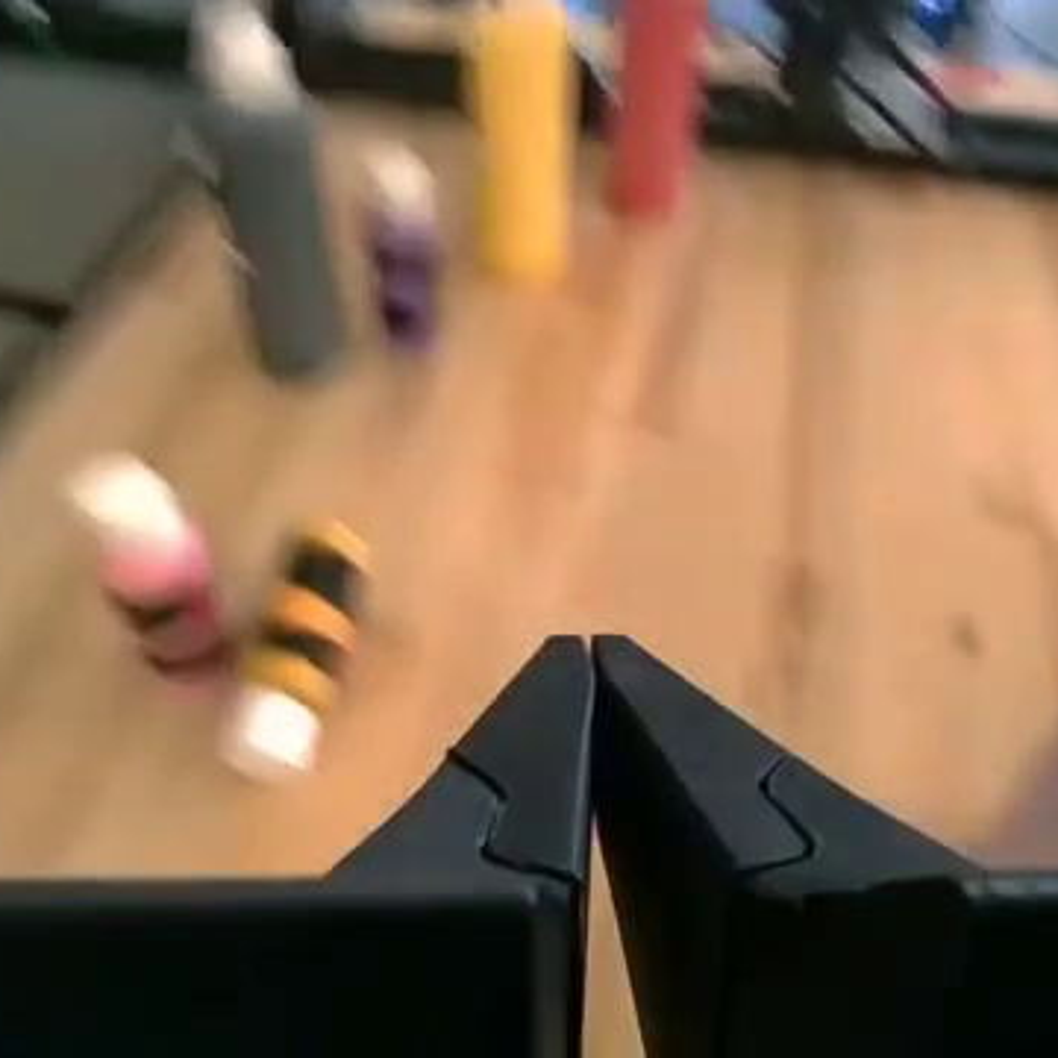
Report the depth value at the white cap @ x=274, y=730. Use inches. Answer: roughly 13.0 in
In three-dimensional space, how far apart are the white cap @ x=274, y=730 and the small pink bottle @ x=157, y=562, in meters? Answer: roughly 0.070 m
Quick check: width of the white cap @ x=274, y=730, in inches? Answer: roughly 1.2 in
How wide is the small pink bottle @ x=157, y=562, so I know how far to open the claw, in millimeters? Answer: roughly 36 mm
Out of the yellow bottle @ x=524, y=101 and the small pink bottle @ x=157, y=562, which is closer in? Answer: the small pink bottle
